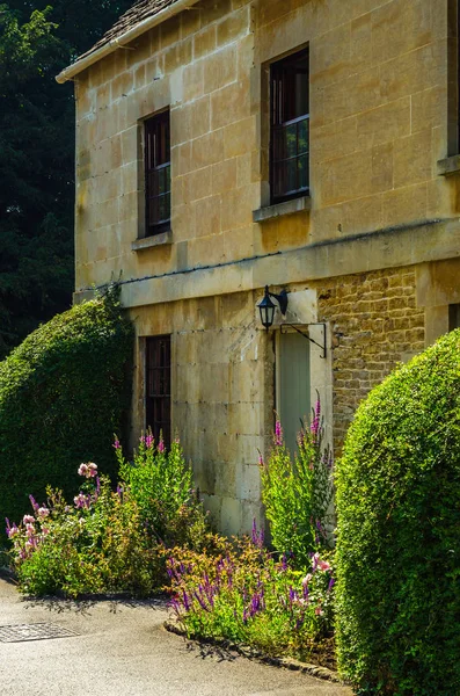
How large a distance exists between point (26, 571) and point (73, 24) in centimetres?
2122

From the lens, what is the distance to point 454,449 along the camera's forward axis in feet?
21.1

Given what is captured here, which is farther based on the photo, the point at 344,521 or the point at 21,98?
the point at 21,98

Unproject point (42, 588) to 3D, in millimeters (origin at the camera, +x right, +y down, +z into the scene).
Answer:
(-1911, 2448, 11195)

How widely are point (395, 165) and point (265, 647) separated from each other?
466cm

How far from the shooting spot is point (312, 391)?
1160cm

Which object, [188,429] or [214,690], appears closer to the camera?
[214,690]

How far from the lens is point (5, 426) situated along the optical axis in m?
14.1

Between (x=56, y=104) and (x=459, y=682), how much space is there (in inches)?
939

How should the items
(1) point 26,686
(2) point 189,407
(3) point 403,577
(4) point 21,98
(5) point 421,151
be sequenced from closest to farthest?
(3) point 403,577 < (1) point 26,686 < (5) point 421,151 < (2) point 189,407 < (4) point 21,98

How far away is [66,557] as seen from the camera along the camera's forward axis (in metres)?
11.4

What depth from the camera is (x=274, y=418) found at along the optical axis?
1241 centimetres

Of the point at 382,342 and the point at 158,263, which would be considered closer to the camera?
the point at 382,342

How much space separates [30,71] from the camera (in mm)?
26188

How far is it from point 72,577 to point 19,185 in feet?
53.7

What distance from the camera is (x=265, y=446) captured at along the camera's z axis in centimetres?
1238

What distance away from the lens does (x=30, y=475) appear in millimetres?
14023

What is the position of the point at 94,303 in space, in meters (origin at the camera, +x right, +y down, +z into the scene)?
(-1.93, -0.64, 15.67)

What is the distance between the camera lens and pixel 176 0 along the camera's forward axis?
13.8 metres

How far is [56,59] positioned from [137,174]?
12.5 m

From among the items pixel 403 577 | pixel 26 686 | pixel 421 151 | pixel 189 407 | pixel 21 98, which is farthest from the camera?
pixel 21 98

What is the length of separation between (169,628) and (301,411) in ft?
11.0

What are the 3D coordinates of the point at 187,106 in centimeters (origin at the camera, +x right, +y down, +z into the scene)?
(-55, -311, 1417)
